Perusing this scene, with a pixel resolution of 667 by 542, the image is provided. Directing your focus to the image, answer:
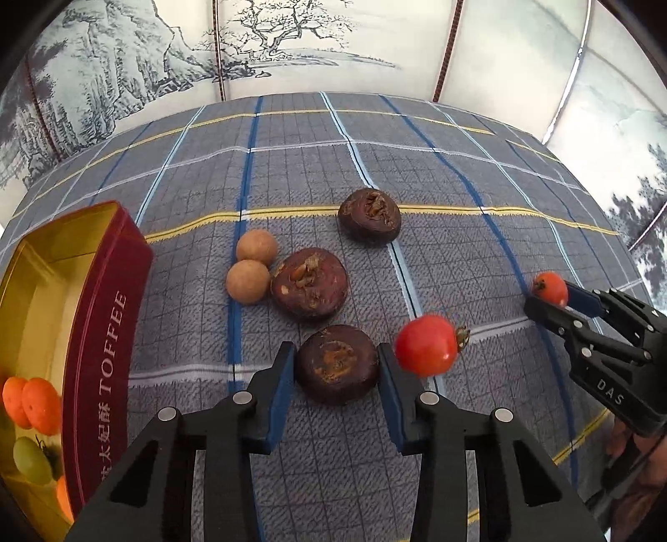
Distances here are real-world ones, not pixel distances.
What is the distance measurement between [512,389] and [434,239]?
4.73 inches

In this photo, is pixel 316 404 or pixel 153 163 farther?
pixel 153 163

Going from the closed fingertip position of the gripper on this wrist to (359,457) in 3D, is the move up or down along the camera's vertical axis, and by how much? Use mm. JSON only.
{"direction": "down", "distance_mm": 49}

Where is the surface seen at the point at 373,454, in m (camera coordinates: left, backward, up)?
(-0.019, -0.103, -0.083)

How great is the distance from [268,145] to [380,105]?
0.220 m

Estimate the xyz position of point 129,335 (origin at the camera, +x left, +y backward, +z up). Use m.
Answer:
(0.125, -0.117, -0.033)

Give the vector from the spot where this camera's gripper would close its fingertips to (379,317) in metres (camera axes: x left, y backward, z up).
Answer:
(-0.026, -0.013, 0.015)

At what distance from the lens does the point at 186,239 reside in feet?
0.530

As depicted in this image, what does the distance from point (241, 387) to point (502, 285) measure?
0.608 ft

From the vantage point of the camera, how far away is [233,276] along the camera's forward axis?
0.127 m

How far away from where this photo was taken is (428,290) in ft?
0.509

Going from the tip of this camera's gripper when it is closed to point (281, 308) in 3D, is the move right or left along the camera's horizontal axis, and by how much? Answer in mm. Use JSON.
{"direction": "left", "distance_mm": 27}

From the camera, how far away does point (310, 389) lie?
104 mm

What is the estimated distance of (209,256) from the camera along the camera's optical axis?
0.152 meters

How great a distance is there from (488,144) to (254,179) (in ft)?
1.159

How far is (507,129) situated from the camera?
0.393m

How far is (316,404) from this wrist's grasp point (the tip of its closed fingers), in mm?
31

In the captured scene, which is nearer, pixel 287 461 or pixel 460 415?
pixel 460 415

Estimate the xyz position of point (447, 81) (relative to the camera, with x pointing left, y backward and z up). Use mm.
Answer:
(-269, -425, 480)

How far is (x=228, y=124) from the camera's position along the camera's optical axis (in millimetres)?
269

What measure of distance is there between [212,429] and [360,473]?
7.9 centimetres

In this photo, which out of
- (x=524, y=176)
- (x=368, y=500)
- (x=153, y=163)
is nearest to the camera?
(x=368, y=500)

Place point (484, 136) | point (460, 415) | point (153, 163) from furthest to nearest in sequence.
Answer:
point (484, 136)
point (153, 163)
point (460, 415)

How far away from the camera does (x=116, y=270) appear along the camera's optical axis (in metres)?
0.109

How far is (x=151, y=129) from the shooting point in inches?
11.09

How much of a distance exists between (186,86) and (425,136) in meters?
0.495

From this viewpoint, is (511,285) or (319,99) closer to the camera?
(511,285)
